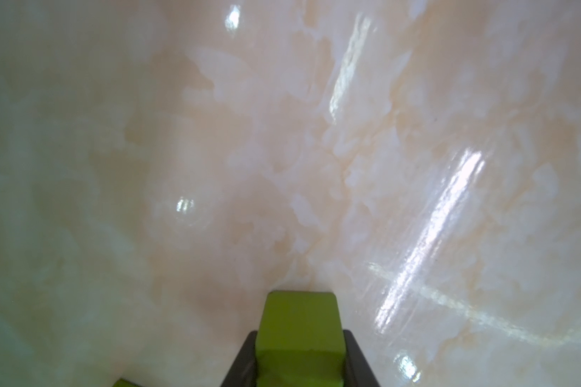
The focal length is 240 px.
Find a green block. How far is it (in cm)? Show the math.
Position in the image: (299, 339)
Endpoints: (256, 357), (344, 357)
Span in pixels = 344 - 256 = 88 px
True span ≈ 2.8 cm
Depth = focal length * true span / span in pixels = 240 * 2.8 / 88 = 7.6 cm
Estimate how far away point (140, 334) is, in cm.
11.4
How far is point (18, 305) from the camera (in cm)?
11.4
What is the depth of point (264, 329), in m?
0.083
